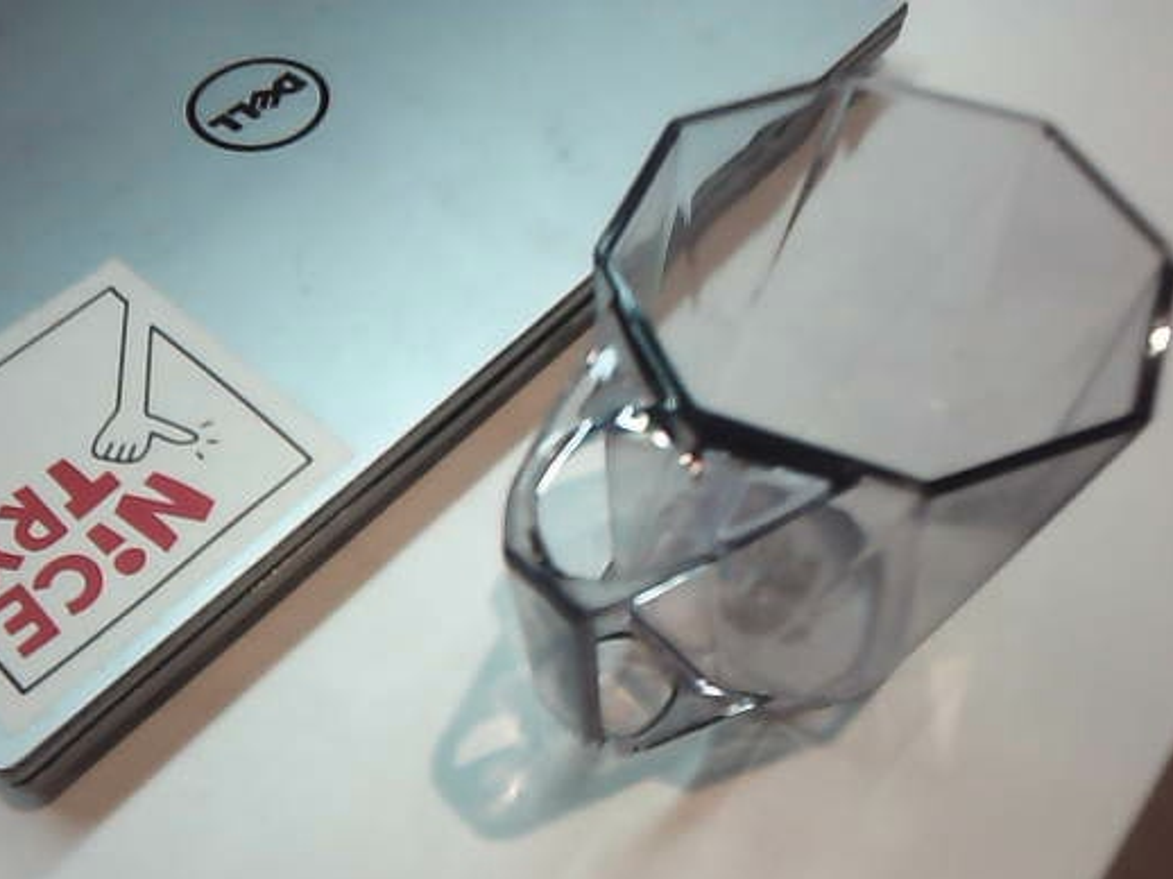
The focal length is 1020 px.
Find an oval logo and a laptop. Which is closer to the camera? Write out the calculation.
Oval logo: pixel (257, 103), depth ≈ 29.2 cm
Laptop: pixel (150, 284), depth ≈ 25.8 cm
Depths: 25.8 < 29.2
Closer: laptop
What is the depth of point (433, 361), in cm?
24.6
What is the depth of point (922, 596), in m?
0.17
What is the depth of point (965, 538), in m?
0.15
